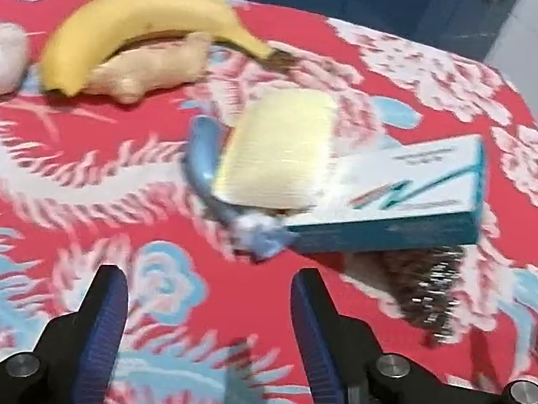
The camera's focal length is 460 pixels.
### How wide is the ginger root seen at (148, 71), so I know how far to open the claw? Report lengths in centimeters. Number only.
2.9

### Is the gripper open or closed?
The gripper is open.

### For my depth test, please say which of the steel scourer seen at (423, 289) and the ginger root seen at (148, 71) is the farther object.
ginger root

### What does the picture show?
A robot gripper is over a red patterned cloth with a banana, a piece of ginger, a pale yellow sponge-like item, a blue object, a white and teal box and a shiny silvery scourer.

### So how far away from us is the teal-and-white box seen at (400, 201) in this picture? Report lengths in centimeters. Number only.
17.5

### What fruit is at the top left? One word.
Banana

